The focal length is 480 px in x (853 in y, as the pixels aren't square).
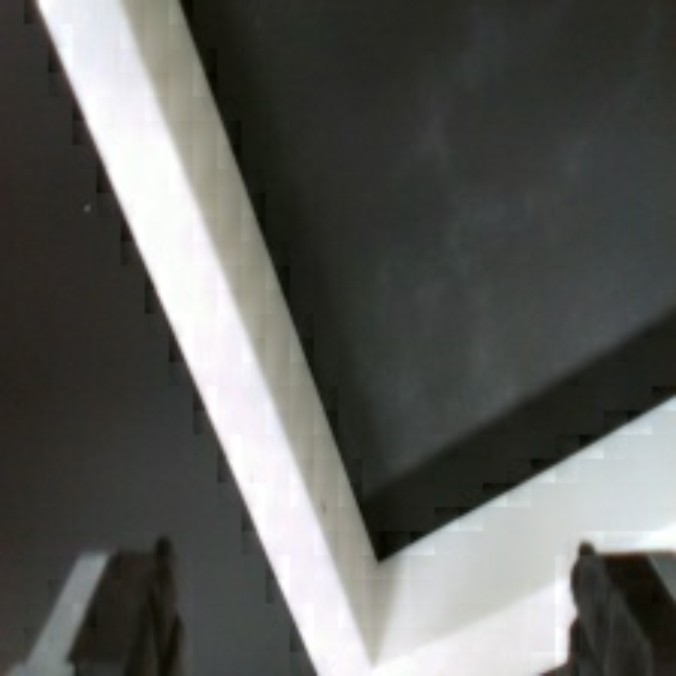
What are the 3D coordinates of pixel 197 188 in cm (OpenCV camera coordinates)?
(-4.1, -2.3, 13.6)

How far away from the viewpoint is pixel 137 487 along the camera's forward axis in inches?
7.80

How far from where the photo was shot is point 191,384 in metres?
0.182

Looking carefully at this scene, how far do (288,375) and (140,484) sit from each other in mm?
80

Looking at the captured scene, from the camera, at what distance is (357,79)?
5.70 inches

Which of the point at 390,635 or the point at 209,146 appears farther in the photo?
the point at 390,635

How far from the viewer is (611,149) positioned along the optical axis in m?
0.141

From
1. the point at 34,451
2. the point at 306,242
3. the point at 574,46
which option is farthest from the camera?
the point at 34,451

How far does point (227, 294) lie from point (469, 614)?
98mm

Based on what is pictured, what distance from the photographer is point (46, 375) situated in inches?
7.42

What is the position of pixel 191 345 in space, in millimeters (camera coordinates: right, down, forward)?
(-46, 2, 146)

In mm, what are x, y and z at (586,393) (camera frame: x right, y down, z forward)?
(82, 12, 162)

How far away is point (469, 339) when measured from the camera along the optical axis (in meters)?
0.162

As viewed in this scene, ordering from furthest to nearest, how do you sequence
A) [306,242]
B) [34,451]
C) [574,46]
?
1. [34,451]
2. [306,242]
3. [574,46]

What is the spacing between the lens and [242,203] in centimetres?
15.5

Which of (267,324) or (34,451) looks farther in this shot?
(34,451)

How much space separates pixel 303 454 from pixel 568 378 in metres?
0.090

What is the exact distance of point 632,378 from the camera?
158 millimetres

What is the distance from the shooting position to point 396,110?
0.477 ft

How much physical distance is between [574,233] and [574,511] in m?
0.051

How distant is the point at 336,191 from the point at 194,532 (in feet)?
0.346

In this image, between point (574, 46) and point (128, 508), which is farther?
point (128, 508)

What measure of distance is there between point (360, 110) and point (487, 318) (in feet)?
0.188
